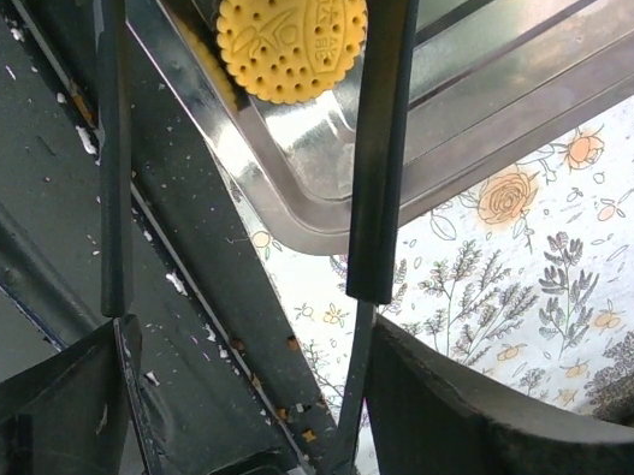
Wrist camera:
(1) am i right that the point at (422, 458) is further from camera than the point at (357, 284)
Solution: No
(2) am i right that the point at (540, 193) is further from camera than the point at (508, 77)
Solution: Yes
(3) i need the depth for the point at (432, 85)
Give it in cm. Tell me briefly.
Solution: It's roughly 20.4 centimeters from the lens.
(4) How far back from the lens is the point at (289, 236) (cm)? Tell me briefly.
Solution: I'd say 21.1 centimeters.
